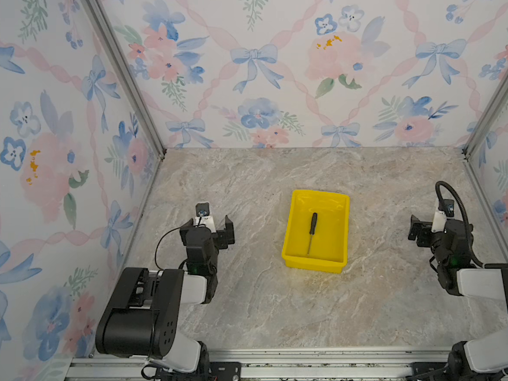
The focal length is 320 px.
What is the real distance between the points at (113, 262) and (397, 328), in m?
0.825
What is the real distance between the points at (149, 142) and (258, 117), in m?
0.417
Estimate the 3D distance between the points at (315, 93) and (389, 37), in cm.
27.8
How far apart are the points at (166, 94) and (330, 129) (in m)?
0.576
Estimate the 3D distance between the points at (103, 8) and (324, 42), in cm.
60.1
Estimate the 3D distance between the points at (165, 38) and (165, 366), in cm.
83.3
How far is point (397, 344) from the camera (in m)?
0.810
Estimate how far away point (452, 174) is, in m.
1.154
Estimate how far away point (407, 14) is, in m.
0.878
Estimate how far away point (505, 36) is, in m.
0.920
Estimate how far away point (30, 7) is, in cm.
65.1
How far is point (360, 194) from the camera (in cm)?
110.3
